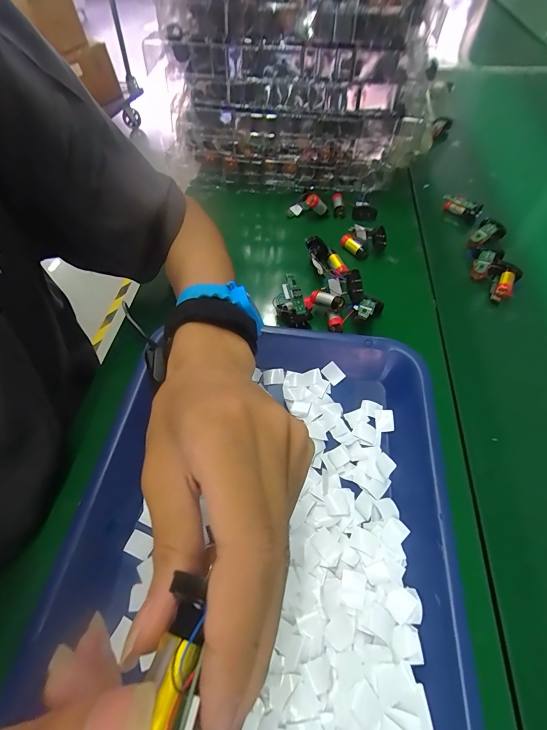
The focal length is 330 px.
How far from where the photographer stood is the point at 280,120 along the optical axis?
0.408 m

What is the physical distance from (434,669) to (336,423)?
164 millimetres

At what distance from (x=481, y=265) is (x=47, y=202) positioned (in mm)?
426

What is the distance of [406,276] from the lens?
40.8cm

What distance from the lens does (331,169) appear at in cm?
45.7

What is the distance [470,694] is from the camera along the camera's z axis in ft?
0.594

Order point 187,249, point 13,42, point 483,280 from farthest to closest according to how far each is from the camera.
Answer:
point 483,280
point 187,249
point 13,42

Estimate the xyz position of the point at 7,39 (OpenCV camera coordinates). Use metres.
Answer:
(-0.141, -0.173, 0.177)

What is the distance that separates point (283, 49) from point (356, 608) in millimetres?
535

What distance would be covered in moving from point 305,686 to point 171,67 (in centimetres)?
60.9

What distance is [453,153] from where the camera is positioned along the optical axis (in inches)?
26.46

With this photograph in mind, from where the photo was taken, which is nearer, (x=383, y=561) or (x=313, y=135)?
(x=383, y=561)

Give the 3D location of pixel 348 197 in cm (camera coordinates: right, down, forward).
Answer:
(10.7, -23.7, 47.3)

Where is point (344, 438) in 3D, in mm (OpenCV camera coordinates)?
(61, 63, 286)

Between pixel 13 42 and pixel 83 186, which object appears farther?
pixel 83 186

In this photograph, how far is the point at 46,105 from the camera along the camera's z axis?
0.647 ft

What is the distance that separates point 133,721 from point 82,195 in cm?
27.0

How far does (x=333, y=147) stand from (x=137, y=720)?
21.05 inches

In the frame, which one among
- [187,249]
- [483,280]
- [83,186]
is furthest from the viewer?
[483,280]

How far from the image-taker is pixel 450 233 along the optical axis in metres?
0.496

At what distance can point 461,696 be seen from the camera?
179mm

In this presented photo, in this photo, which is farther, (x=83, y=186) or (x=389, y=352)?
(x=389, y=352)

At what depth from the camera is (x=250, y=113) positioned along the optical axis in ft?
1.351
